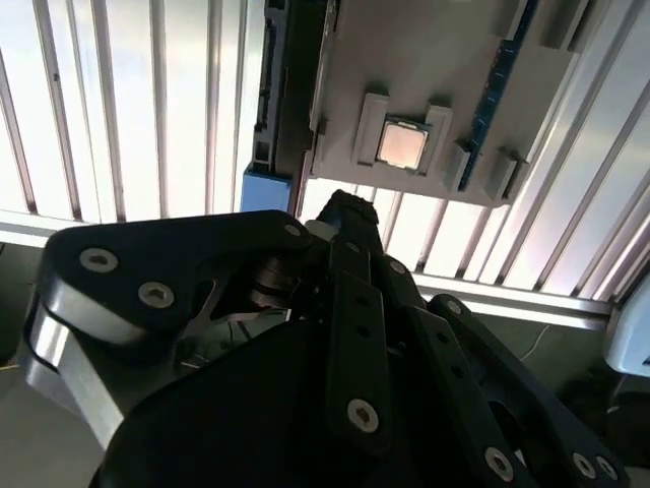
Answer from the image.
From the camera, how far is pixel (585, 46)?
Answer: Close to 281 millimeters.
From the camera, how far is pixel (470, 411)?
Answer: Close to 74 millimeters.
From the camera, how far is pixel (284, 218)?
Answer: Close to 117 millimeters.
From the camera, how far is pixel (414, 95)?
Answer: Close to 291 millimeters.
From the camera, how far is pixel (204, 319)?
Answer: Close to 94 millimeters.
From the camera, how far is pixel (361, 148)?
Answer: Close to 307 millimeters.
